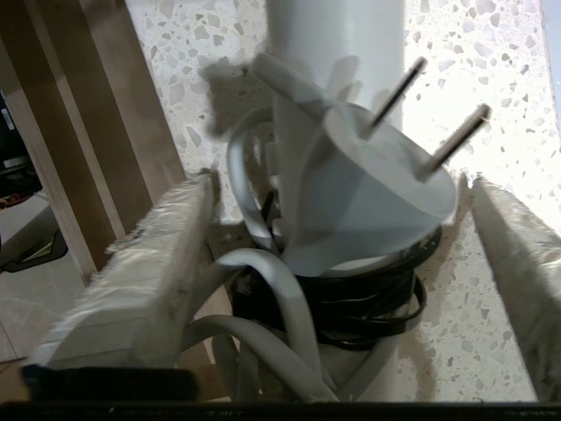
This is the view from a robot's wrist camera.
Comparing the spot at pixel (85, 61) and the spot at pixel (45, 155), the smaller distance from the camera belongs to the spot at pixel (45, 155).
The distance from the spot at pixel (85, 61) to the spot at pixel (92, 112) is 88 mm.
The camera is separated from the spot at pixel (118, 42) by 660 mm.
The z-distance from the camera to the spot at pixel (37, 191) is 795 mm.
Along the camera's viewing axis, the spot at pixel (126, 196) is 669 mm out.
